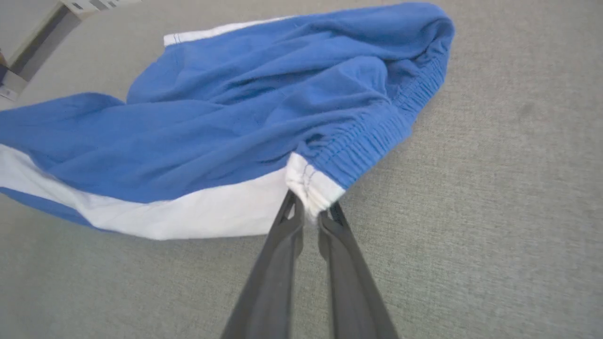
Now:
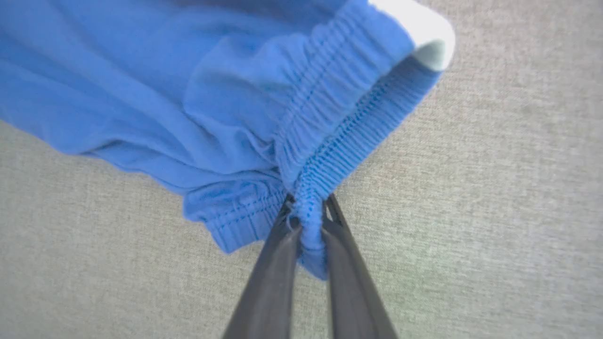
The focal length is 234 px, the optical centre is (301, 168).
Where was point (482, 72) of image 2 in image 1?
[531, 169]
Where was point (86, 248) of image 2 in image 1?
[184, 279]
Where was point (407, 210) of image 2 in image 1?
[479, 276]
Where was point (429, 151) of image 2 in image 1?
[494, 227]
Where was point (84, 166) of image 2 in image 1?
hidden
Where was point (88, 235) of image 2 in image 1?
[188, 267]
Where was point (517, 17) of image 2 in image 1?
[554, 129]
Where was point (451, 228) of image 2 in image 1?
[518, 295]
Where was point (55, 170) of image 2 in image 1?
hidden
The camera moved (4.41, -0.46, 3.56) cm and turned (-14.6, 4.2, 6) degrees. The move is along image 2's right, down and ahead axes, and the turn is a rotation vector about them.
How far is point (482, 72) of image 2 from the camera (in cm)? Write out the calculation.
Same point in image 1: (531, 169)
Lens distortion: too large to triangulate
Estimated depth ≈ 11.0 cm
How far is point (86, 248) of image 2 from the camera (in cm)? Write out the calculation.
Same point in image 1: (184, 279)
Lens distortion: too large to triangulate
Estimated depth ≈ 14.2 cm
